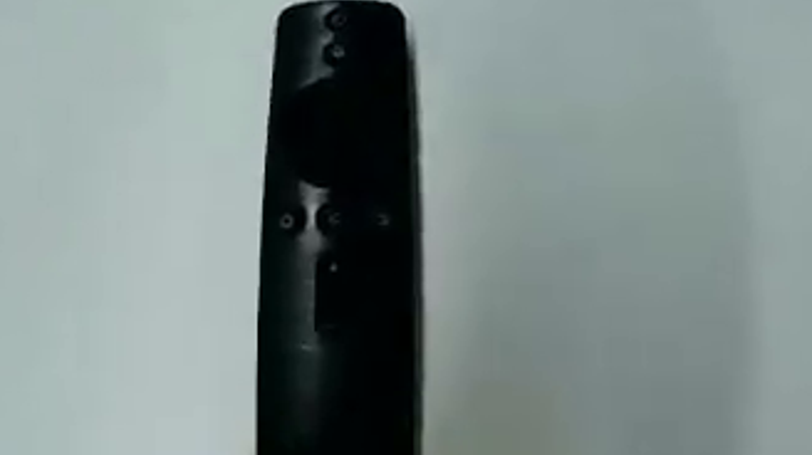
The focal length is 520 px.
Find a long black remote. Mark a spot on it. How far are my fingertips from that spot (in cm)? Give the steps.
Where the fingertips would meet: pixel (330, 434), depth ~ 12.4 cm
Long black remote: pixel (340, 236), depth ~ 11.8 cm
Forward = object depth - fingertip depth = 11.8 - 12.4 = -0.6 cm
Right of the fingertips ~ 0.3 cm
Down from the fingertips ~ -5.0 cm
Total distance = sqrt(forward**2 + right**2 + down**2) = sqrt((-0.6)**2 + 0.3**2 + (-5.0)**2) = 5.0 cm
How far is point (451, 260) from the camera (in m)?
0.138
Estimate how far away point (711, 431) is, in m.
0.121
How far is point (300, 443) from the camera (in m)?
0.108
